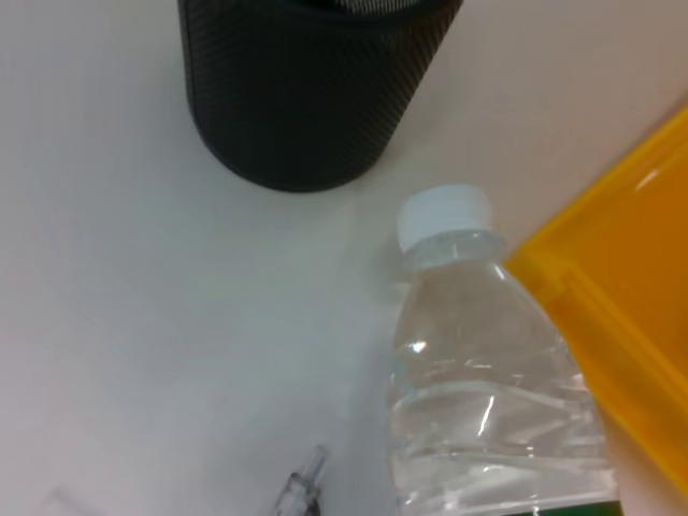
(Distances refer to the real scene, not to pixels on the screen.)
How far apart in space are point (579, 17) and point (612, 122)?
50 mm

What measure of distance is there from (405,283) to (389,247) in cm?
1.4

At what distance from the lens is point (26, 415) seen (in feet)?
0.660

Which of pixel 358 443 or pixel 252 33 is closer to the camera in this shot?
pixel 252 33

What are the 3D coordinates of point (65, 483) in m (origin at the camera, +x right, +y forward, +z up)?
(-0.086, 0.198, -0.067)

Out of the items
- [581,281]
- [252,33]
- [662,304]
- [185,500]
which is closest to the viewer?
[252,33]

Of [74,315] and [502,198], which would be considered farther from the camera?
[502,198]

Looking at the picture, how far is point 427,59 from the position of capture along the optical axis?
186 millimetres

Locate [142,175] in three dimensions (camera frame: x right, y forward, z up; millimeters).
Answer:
(-73, 228, 29)

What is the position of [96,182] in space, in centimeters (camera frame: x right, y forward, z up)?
(-8.7, 22.5, 2.6)

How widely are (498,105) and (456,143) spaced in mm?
26

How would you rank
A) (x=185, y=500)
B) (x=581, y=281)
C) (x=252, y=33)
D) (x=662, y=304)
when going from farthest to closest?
(x=662, y=304) → (x=185, y=500) → (x=581, y=281) → (x=252, y=33)

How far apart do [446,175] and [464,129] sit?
0.072 feet

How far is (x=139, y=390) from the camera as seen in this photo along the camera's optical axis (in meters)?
0.209

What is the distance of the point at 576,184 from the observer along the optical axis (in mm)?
261

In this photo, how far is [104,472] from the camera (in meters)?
0.201

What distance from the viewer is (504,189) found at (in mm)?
254

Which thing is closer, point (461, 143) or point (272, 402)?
point (272, 402)

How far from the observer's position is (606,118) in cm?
27.2

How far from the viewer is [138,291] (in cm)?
21.7

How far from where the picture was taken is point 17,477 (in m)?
0.196

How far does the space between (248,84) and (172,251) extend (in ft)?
0.240

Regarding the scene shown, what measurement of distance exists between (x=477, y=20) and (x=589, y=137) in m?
0.067
